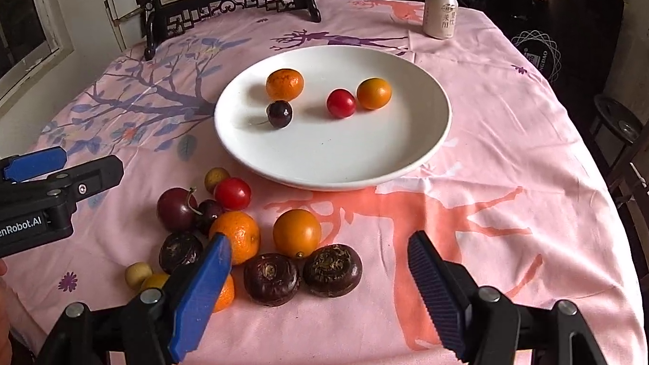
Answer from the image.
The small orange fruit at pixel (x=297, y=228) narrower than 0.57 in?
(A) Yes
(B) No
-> (B)
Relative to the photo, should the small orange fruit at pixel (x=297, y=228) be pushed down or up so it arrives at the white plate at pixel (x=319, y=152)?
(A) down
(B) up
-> (B)
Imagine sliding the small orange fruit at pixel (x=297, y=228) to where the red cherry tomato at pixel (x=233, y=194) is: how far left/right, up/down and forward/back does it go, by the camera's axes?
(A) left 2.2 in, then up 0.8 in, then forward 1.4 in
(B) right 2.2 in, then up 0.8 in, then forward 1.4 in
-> (A)
